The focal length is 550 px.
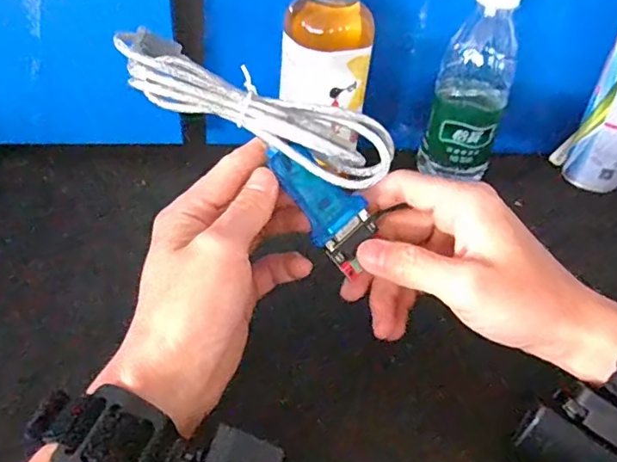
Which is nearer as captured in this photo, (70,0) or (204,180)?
(204,180)

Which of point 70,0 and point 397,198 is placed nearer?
point 397,198

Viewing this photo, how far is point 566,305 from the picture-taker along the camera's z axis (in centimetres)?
27.1

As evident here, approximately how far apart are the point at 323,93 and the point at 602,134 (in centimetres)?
25.2

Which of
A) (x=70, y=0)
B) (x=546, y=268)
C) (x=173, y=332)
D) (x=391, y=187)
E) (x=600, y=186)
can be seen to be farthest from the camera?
(x=600, y=186)

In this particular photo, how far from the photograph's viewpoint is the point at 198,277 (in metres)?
0.239

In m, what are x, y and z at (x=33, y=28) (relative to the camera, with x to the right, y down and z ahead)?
(-0.210, -0.155, 0.410)

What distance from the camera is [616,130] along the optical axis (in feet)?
1.553

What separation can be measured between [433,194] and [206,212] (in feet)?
0.398

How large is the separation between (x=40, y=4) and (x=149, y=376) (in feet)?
1.051

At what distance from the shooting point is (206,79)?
0.276 m

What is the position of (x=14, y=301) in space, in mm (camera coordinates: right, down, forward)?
(-199, 48, 369)

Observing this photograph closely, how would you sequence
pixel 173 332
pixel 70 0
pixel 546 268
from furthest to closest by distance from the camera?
pixel 70 0 > pixel 546 268 > pixel 173 332

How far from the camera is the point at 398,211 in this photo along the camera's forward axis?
316 millimetres

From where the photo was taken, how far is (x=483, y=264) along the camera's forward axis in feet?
0.886

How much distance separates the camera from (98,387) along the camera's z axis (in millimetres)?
221

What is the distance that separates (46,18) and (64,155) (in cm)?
10.8

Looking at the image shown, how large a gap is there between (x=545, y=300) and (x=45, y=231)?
1.126ft

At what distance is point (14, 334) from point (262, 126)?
0.732 ft

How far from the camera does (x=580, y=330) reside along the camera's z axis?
26.7cm

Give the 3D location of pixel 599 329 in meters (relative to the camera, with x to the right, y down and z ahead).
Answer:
(0.139, 0.047, 0.269)

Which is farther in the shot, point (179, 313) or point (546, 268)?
point (546, 268)

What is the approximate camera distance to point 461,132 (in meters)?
0.451
